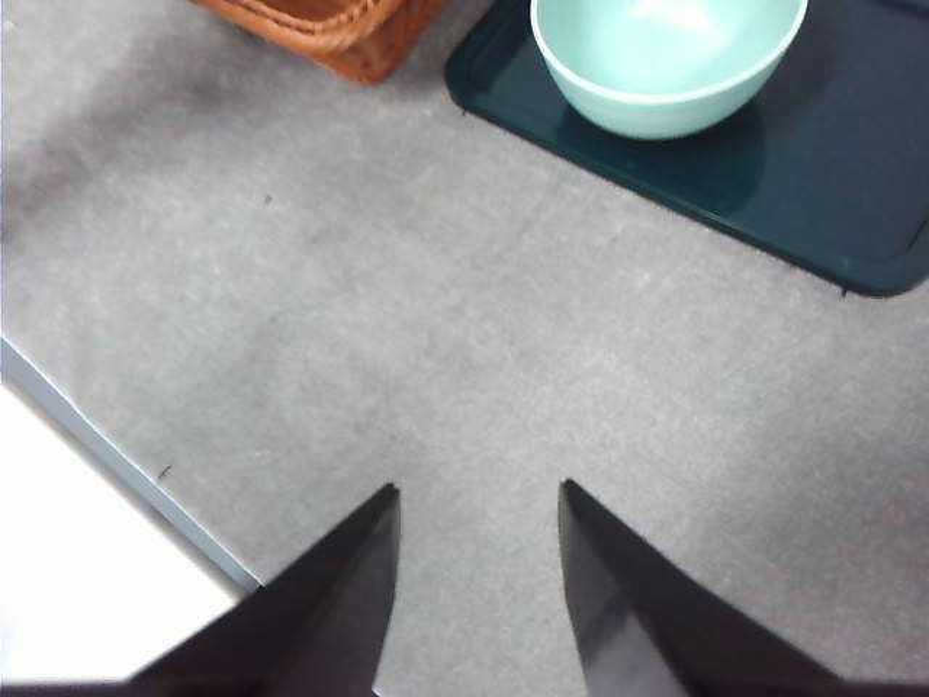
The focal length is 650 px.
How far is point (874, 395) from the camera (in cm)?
27.0
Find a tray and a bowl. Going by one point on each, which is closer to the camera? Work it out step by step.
Tray: at (815, 174), depth ≈ 30.7 cm
Bowl: at (653, 68), depth ≈ 34.8 cm
Compare the depths: 30.7 < 34.8
Answer: tray
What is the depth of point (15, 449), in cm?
35.1
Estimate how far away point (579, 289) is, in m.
0.315
